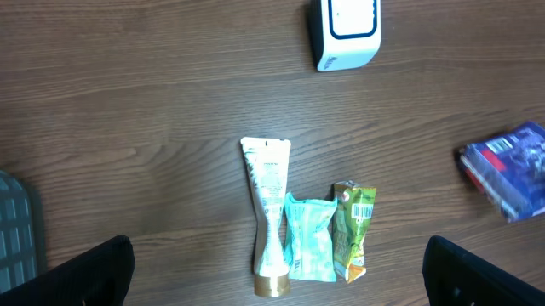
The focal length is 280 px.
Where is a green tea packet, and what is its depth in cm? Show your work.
Position in the image: (354, 195)
Endpoints: (353, 281), (355, 184)
Apparent size = √((355 − 353)² + (281 − 184)²) = 97 px
Physical size ≈ 13.1 cm
Depth = focal length × physical size ÷ apparent size = 280 × 13.1 ÷ 97 = 37.8 cm
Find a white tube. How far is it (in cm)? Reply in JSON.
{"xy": [266, 151], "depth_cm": 38.9}
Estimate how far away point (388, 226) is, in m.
0.438
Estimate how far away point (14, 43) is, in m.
0.377
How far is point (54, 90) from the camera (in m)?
0.379
